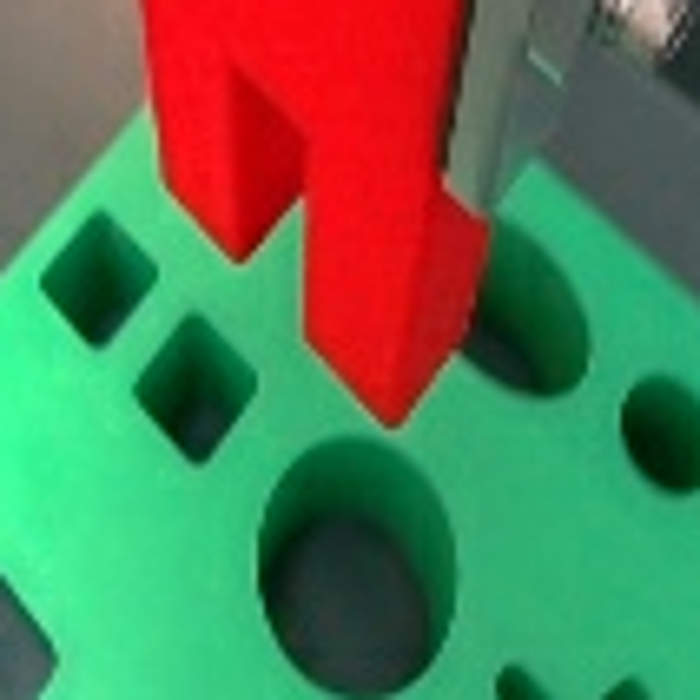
Prompt: How much depth separates the point at (465, 293) from the point at (16, 208) (cm)? Digits only.
Response: 17

Prompt: How far away does the point at (23, 293) sit from the point where this was shot (cm)? Digits only.
Response: 29

Prompt: How far is the point at (102, 227) from where the picture was taken (cm)? Digits only.
Response: 31

Prompt: How far back from the lens is the point at (637, 346) (cm)? Digits only.
Response: 30

Prompt: Check whether the distance from the camera to the point at (478, 591) exceeds 20 cm.
Response: Yes.

Prompt: What depth would a depth sensor at the camera report for the point at (141, 419) (cm)? Digits only.
Response: 28

